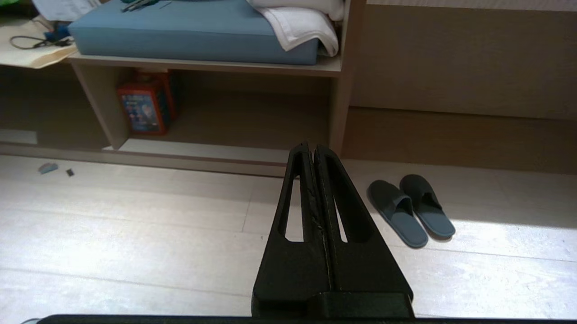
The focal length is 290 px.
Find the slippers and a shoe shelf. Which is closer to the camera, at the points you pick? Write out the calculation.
Slippers: at (409, 209), depth ≈ 94.0 cm
Shoe shelf: at (252, 153), depth ≈ 107.1 cm
Comparison: 94.0 < 107.1
Answer: slippers
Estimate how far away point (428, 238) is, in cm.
88.5
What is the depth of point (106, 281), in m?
0.779
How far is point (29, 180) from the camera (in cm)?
104.7
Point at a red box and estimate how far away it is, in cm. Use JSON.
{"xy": [144, 108], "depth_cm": 106.6}
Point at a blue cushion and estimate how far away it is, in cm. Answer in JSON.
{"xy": [194, 31], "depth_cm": 79.1}
